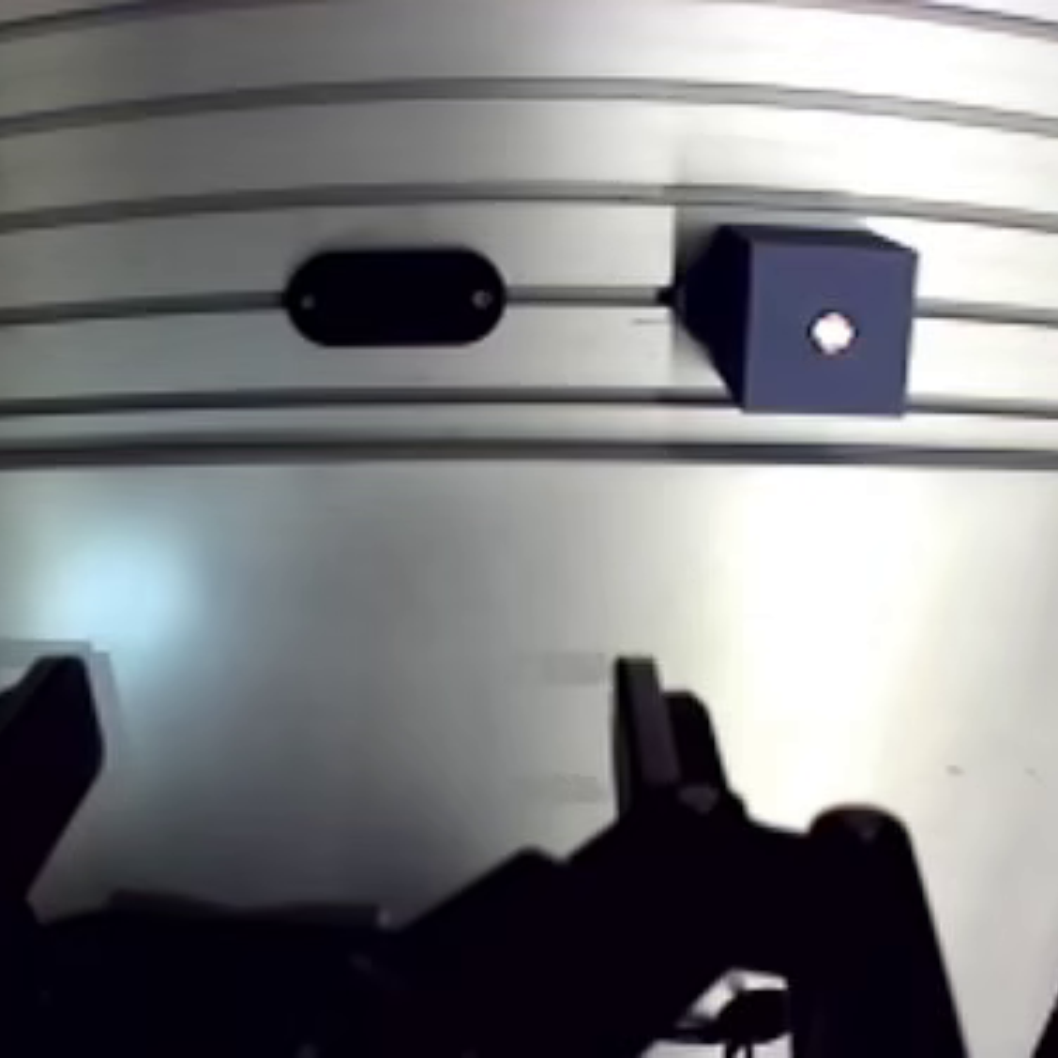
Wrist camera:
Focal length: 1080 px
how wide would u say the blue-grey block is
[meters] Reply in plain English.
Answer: The blue-grey block measures 0.079 m across.
